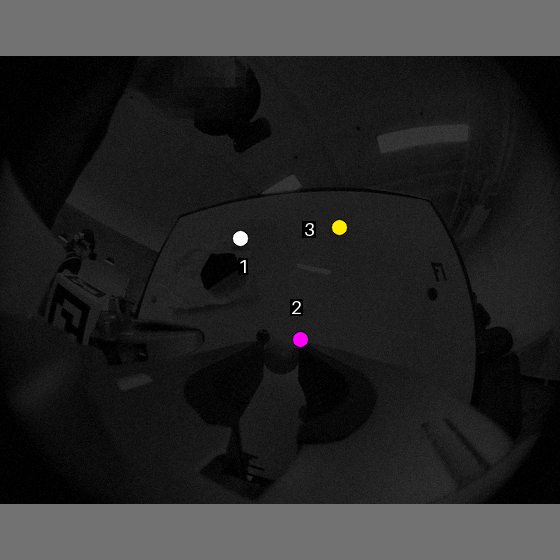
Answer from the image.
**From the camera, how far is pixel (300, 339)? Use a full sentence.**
From where the picture was taken, pixel (300, 339) is about 252 mm away.

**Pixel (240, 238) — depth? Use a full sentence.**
The picture puts pixel (240, 238) at a depth of 396 mm.

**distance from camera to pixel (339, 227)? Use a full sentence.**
The camera sees pixel (339, 227) at a depth of 339 mm.

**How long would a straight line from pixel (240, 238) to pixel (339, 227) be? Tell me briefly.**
Straight-line distance, pixel (240, 238) to pixel (339, 227): 299 mm.

